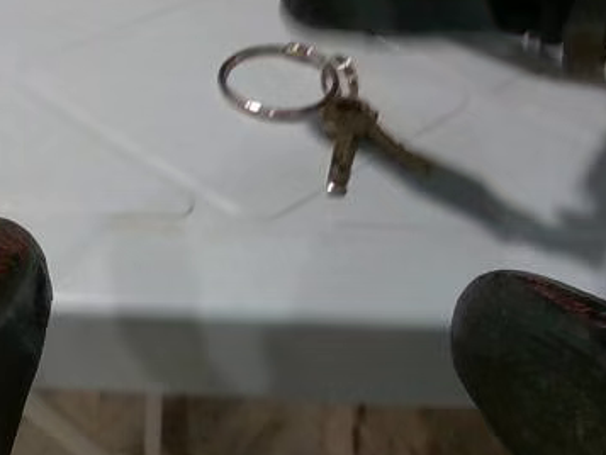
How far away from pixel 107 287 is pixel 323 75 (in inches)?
4.58

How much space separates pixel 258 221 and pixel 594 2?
9.7cm

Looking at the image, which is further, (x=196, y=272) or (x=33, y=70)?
(x=33, y=70)

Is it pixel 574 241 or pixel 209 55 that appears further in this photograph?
pixel 209 55

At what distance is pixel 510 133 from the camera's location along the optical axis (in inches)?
9.55

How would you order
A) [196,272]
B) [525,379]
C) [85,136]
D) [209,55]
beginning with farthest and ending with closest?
[209,55], [85,136], [196,272], [525,379]

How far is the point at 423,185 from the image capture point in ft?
0.72

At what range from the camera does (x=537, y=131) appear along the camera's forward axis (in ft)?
0.81

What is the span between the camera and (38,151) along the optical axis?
0.21 m

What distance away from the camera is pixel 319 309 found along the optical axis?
18.0cm

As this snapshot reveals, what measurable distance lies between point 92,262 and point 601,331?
136 mm

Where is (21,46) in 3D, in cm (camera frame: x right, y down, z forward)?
(-10.4, -6.7, 24.6)

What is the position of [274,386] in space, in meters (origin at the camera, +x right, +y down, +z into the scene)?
(-0.008, 0.044, 0.191)

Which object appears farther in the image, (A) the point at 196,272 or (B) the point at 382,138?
(B) the point at 382,138

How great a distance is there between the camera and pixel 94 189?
0.655ft

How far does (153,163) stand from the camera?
21.0 centimetres

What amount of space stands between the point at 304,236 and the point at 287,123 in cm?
5.1

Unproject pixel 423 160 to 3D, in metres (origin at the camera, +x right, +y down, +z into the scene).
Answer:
(0.037, -0.021, 0.226)

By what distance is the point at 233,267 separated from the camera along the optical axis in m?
0.19

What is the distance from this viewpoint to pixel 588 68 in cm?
16.5

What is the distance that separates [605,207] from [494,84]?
64mm

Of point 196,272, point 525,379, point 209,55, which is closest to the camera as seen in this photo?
point 525,379

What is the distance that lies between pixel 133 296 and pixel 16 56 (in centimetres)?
11.9
